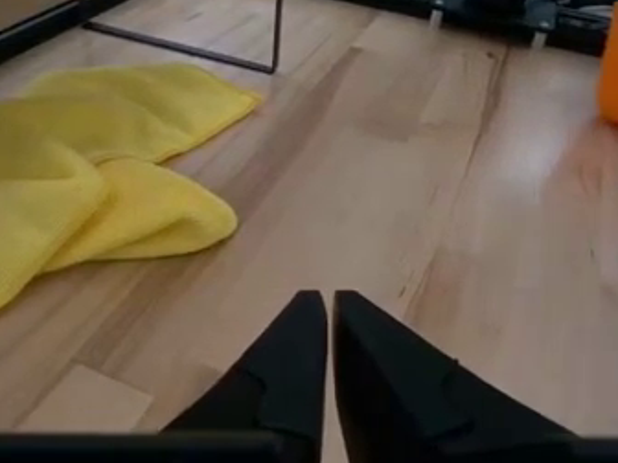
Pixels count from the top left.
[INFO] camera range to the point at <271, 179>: 15.9 inches
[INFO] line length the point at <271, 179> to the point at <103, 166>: 4.4 inches
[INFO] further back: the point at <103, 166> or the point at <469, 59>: The point at <469, 59>
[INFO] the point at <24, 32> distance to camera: 20.4 inches
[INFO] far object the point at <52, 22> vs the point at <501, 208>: The point at <52, 22>
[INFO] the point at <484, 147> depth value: 18.2 inches
